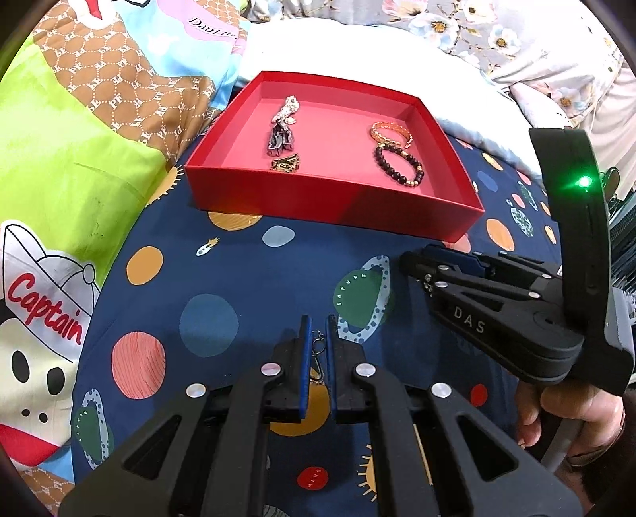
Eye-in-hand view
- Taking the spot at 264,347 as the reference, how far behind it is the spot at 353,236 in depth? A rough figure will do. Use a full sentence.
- The spot at 353,236 sits deeper in the scene than the spot at 264,347, by 5 centimeters.
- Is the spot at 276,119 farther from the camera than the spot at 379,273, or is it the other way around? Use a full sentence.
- Between the spot at 276,119 and the spot at 379,273, the one lying at greater depth is the spot at 276,119.
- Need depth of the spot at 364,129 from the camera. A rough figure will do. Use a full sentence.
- The distance from the camera to the spot at 364,129 is 29 centimeters.
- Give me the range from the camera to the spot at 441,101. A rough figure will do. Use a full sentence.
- Relative to the camera, the spot at 441,101 sits at a depth of 34 centimeters.
